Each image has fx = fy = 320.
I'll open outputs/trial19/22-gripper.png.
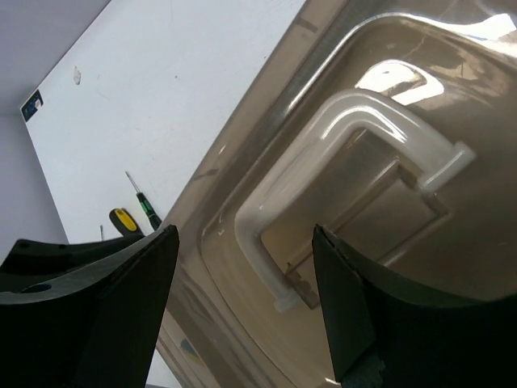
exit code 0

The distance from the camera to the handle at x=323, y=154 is 14.5 cm.
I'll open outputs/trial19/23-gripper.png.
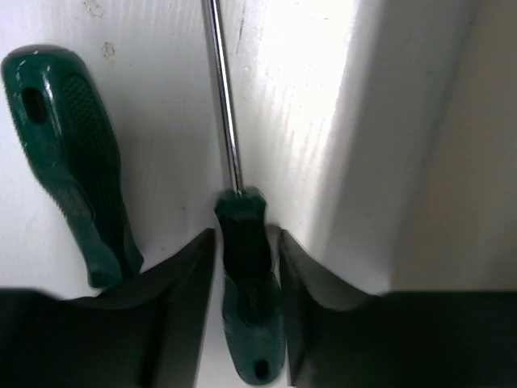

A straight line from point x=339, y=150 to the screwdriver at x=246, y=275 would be 6.8 cm long.
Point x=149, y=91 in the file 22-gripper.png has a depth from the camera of 50.0 cm.
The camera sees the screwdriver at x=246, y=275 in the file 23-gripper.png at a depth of 13.4 cm.
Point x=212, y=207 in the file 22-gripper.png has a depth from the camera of 19.9 cm.
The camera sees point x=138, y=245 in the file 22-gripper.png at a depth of 11.8 cm.
